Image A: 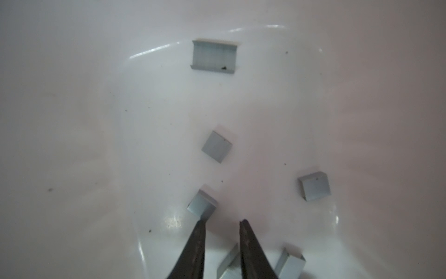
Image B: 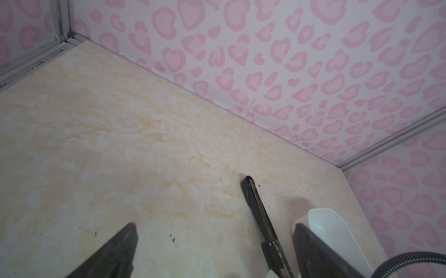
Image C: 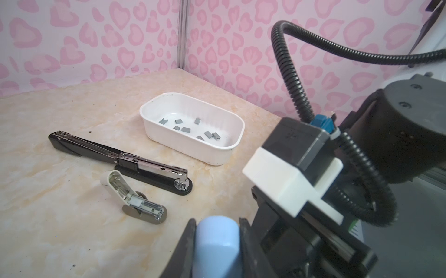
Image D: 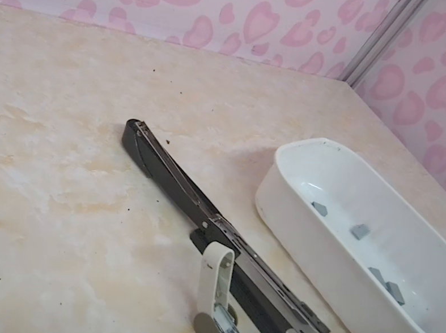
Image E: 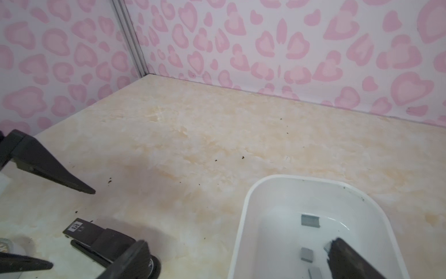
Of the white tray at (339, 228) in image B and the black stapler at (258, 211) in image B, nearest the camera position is the black stapler.
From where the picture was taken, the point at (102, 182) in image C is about 21.6 cm away.
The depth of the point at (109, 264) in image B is 6.8 cm.
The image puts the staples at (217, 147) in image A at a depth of 9.3 cm.
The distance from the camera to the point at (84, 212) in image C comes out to 24.0 cm.
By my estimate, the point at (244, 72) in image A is 9.1 cm from the camera.
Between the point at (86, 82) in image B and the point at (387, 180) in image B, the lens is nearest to the point at (86, 82) in image B.
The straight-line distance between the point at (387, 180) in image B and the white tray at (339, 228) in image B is 45.1 cm.
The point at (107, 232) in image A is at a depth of 8.8 cm.
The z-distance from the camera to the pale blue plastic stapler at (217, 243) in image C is 7.2 cm.
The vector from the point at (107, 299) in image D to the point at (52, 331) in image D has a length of 5.2 cm.
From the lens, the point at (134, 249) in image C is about 21.9 cm away.
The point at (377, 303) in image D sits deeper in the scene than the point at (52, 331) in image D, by 12.7 cm.
